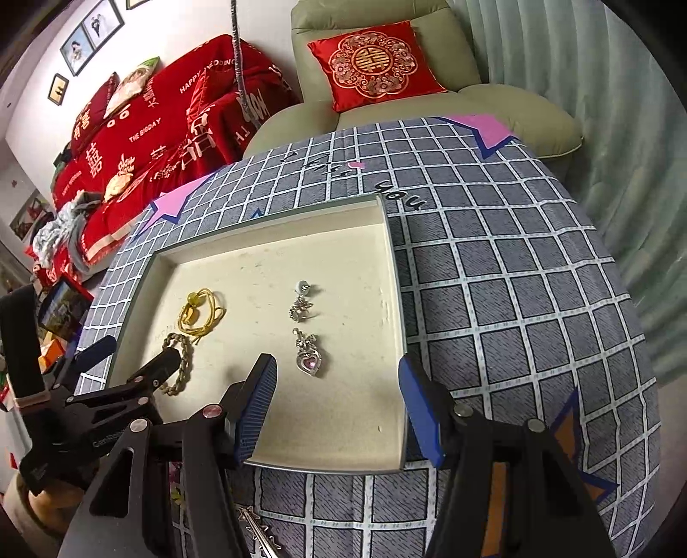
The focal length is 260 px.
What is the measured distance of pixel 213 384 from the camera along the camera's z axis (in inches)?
7.78

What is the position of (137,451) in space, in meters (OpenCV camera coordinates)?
(-0.060, 0.048, 0.052)

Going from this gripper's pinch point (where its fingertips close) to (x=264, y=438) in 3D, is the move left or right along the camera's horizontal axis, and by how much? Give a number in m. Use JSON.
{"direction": "left", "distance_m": 0.053}

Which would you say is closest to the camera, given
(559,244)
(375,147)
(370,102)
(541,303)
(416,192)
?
(541,303)

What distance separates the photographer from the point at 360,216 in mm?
242

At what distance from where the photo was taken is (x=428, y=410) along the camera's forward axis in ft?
0.260

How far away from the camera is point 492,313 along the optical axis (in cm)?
17.4

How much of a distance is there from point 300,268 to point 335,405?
0.127 metres

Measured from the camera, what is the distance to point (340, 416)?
163 millimetres

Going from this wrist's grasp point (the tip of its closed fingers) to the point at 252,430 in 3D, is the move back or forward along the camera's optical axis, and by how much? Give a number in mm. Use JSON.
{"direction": "back", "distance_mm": 48}

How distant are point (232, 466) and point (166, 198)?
60.2cm

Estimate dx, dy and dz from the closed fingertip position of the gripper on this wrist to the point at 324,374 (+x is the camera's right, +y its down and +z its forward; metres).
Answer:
(-0.010, 0.021, 0.053)

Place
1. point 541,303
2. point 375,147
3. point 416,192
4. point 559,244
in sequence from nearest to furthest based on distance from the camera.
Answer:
point 541,303 < point 559,244 < point 416,192 < point 375,147

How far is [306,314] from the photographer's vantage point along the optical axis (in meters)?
0.212

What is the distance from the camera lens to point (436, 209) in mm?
242

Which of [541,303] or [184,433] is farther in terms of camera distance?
[541,303]

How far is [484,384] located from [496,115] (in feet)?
2.417

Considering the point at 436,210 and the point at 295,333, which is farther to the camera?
the point at 436,210

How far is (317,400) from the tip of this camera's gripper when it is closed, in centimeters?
5.9

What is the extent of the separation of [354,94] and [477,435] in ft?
3.228

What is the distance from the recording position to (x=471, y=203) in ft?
0.778

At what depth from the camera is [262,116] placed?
930mm

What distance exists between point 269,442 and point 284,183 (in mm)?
312

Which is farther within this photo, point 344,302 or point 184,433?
point 344,302

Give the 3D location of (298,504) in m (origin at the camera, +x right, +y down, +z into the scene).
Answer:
(-0.026, 0.142, 0.135)

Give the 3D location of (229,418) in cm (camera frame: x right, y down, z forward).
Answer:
(-3.5, 4.1, 7.4)

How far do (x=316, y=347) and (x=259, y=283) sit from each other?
0.090 metres
